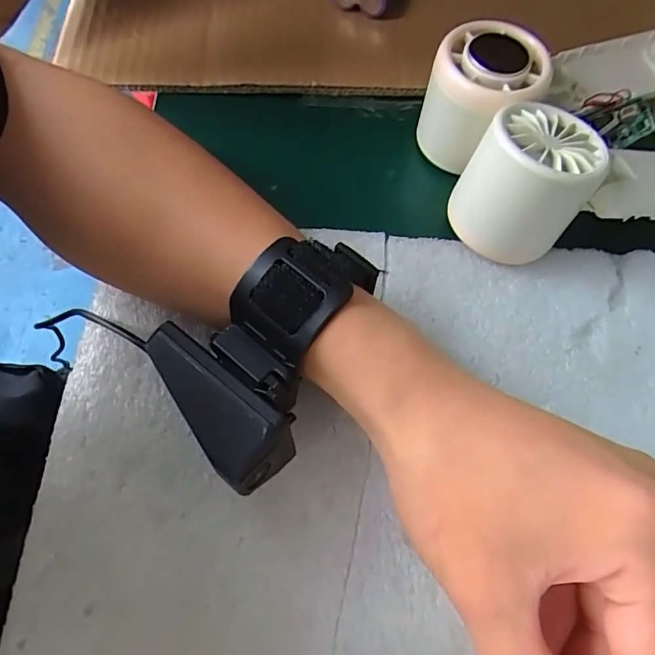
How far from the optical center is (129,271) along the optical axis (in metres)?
0.207

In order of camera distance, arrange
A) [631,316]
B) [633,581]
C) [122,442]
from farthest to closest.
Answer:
1. [631,316]
2. [122,442]
3. [633,581]

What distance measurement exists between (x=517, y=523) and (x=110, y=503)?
155mm

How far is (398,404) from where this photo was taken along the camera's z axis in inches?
6.22

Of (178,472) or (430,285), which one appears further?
(430,285)

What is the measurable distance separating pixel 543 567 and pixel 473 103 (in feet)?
0.643

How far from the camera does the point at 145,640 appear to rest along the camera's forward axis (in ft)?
0.601

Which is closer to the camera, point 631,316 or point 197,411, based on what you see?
point 197,411

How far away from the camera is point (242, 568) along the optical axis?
19.3cm

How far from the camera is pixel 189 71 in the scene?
291mm

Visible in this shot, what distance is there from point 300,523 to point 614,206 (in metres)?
0.208

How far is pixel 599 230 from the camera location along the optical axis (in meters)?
0.249

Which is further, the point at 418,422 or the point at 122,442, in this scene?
the point at 122,442

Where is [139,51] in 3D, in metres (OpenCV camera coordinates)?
(-0.113, -0.166, 0.297)

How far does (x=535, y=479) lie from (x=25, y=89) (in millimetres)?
240

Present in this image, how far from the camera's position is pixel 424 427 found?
0.153 metres

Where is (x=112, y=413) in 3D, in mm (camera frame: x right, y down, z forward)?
(-94, 38, 216)

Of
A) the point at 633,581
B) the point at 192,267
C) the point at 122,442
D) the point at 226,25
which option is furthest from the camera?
the point at 226,25

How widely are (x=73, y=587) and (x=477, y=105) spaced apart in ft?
0.871

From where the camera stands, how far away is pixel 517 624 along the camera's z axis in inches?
5.37

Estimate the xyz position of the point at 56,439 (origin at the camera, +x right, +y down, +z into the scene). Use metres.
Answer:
(-0.116, 0.048, 0.213)

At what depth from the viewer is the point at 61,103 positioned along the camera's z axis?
20.7cm

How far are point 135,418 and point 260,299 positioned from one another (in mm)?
89
